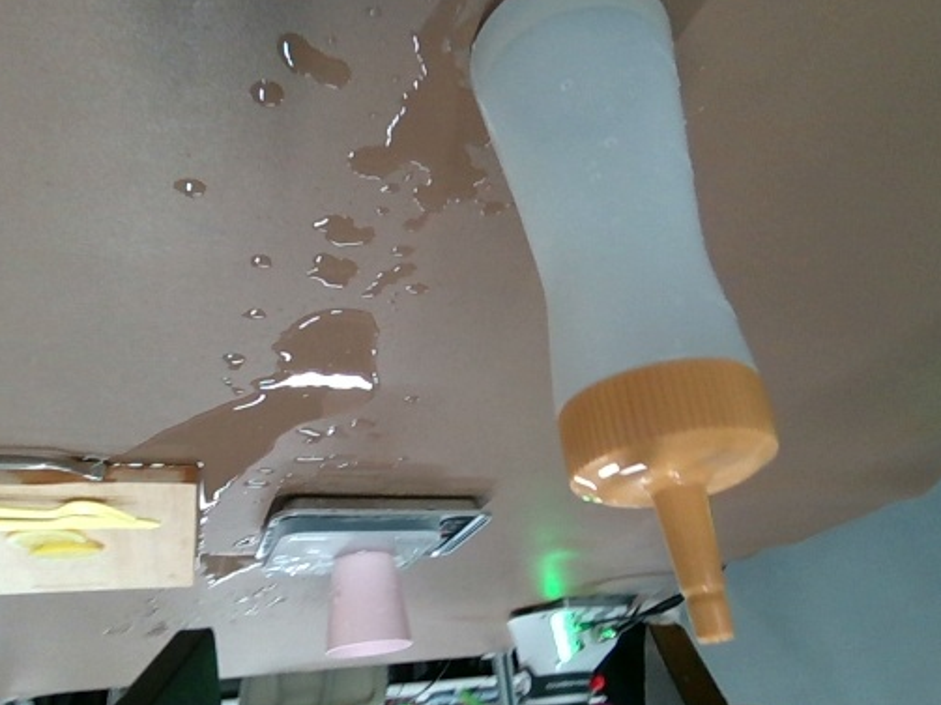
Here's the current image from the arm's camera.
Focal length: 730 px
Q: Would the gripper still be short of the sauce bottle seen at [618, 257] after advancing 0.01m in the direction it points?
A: Yes
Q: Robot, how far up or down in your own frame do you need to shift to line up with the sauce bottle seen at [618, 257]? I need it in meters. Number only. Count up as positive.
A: +0.086
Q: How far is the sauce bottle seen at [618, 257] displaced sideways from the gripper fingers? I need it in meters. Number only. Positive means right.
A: +0.046
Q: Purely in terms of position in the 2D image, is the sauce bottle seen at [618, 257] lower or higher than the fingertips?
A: Higher
